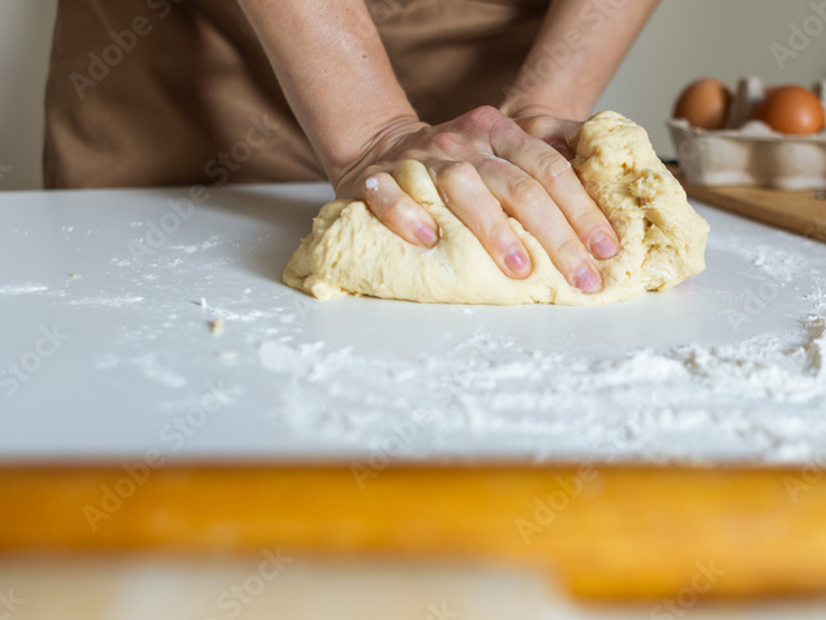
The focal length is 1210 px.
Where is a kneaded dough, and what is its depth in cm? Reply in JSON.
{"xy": [468, 261], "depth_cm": 52.2}
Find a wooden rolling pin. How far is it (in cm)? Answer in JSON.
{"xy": [433, 517], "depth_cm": 34.8}
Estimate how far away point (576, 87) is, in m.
0.715
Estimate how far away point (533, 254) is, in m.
0.533
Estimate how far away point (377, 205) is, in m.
0.538
